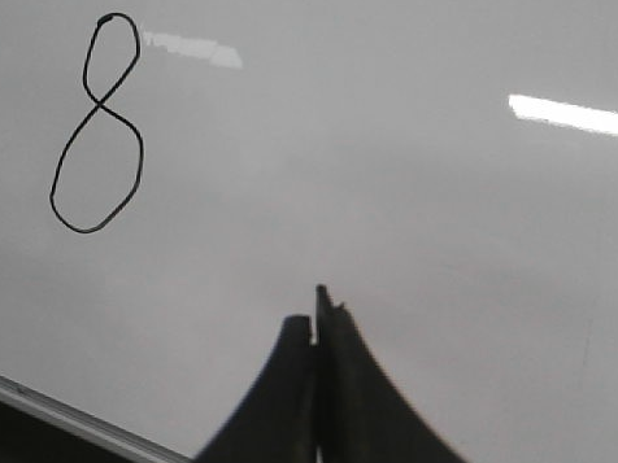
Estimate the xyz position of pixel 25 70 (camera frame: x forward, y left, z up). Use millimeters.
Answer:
(455, 203, 115)

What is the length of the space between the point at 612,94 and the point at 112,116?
1.016 ft

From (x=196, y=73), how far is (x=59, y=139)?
0.392ft

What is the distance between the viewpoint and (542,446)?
359 mm

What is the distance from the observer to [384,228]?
0.375 meters

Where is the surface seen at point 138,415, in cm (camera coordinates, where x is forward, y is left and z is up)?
(45.6, 11.8, -12.7)

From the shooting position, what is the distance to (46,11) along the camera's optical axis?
44.2cm

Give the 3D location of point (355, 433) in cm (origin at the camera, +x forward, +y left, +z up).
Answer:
(7.7, -0.5, -2.4)

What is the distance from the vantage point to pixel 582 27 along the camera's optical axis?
325 millimetres

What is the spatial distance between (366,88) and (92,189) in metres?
0.208

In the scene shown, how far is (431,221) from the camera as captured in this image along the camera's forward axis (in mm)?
365

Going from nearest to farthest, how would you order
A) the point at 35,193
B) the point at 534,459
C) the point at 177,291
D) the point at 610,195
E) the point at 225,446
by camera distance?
the point at 225,446 < the point at 610,195 < the point at 534,459 < the point at 177,291 < the point at 35,193

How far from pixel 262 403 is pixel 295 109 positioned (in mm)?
317

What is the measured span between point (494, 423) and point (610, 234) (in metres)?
0.123

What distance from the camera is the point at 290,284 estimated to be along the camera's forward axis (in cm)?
40.1

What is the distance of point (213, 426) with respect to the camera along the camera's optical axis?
434 millimetres

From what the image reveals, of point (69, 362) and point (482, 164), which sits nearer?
point (482, 164)

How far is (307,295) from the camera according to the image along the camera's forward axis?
398 millimetres

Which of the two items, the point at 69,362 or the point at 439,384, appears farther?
the point at 69,362

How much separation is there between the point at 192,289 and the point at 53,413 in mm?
154

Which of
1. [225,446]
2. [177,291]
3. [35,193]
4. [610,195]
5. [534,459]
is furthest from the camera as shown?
[35,193]

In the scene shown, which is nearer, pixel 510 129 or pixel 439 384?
pixel 510 129

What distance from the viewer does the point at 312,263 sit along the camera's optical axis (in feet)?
1.293
